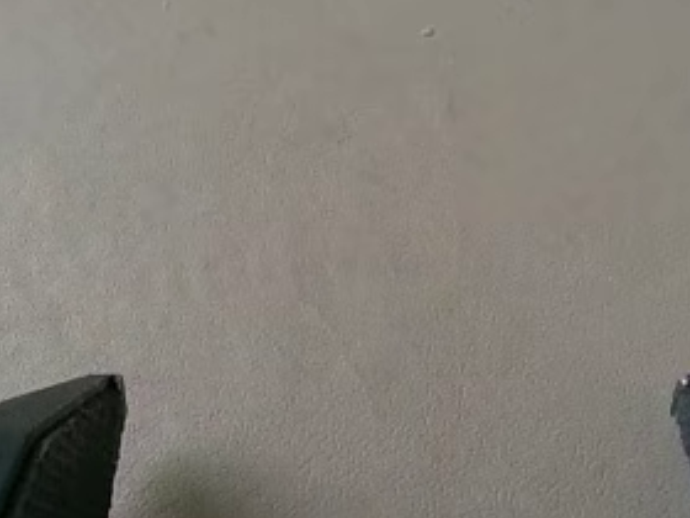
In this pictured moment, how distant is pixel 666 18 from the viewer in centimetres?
17.3

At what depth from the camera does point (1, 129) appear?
0.487 feet

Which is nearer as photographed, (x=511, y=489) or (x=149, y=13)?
(x=511, y=489)

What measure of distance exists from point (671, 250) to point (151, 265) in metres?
0.07

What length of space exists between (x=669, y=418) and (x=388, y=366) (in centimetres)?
3.3

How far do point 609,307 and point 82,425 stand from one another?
7.1 cm

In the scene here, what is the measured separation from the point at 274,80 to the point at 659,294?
0.227 feet

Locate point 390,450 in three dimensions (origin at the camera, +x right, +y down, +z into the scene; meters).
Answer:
(0.005, 0.022, 0.109)

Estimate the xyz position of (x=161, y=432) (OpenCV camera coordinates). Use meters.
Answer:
(-0.021, 0.020, 0.111)

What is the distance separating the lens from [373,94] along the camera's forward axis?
157mm

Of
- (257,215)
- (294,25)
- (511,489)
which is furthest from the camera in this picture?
(294,25)

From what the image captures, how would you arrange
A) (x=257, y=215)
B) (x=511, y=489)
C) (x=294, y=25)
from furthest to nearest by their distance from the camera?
1. (x=294, y=25)
2. (x=257, y=215)
3. (x=511, y=489)

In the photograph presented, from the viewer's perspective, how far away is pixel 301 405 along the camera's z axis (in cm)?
11.4

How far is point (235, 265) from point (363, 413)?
2.9 cm

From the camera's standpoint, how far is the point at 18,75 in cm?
15.9

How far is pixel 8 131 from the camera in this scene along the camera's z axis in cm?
14.8

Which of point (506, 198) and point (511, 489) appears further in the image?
point (506, 198)

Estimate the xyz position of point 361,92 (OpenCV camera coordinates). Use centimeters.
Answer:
(0.2, -2.6, 15.7)

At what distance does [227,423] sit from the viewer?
11.2 cm

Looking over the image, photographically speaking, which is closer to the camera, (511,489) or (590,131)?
(511,489)

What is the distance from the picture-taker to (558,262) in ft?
0.43

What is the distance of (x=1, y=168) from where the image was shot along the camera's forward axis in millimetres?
142

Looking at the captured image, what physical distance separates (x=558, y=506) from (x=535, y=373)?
0.02 metres
